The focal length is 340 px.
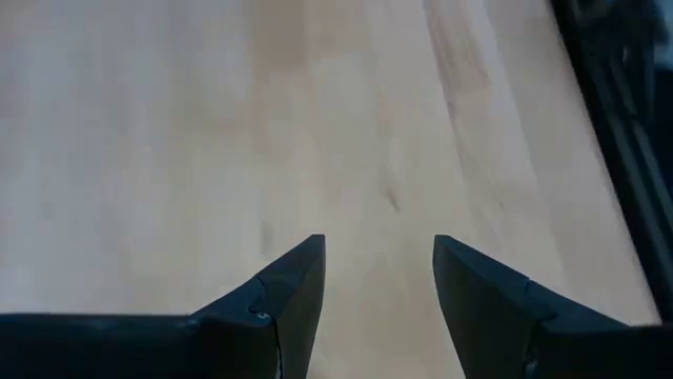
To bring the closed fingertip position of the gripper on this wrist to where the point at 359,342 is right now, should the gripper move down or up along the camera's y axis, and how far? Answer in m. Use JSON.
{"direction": "down", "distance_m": 0.075}

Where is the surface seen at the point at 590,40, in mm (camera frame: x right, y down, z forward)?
(178, -108, 239)

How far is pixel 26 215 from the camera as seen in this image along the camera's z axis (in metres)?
0.242

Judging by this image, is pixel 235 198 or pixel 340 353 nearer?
pixel 340 353

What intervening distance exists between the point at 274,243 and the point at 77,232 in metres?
0.141

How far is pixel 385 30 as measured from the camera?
26.3 cm

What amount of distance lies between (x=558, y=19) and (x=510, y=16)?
3.5 cm

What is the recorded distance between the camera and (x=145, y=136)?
9.91 inches

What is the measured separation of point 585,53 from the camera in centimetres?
24.3

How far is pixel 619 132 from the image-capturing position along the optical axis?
0.231 meters

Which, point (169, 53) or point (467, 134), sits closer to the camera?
point (467, 134)

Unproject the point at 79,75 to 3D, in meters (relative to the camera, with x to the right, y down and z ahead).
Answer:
(-0.205, -0.093, 0.266)

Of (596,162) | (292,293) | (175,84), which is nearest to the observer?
(292,293)

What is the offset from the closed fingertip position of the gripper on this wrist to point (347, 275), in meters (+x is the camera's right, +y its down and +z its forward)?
(-0.005, 0.035, 0.113)

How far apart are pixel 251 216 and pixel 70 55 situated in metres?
0.204

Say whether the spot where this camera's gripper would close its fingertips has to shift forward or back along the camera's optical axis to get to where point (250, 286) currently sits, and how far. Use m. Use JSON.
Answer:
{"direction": "back", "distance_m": 0.040}

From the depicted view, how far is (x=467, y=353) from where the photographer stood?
0.074 metres

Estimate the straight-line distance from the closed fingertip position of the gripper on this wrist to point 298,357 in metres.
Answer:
0.041

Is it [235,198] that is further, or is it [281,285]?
[235,198]

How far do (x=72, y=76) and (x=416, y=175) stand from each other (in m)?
0.278

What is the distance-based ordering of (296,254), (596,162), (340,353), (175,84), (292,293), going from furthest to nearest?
(175,84) → (596,162) → (340,353) → (296,254) → (292,293)

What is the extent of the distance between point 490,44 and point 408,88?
0.073m

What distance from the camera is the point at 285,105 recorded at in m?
0.252

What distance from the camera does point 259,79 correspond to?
10.15 inches

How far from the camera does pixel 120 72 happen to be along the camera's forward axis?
265 millimetres

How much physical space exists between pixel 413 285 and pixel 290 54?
192mm

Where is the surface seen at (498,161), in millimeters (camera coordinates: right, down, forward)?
(111, -22, 236)
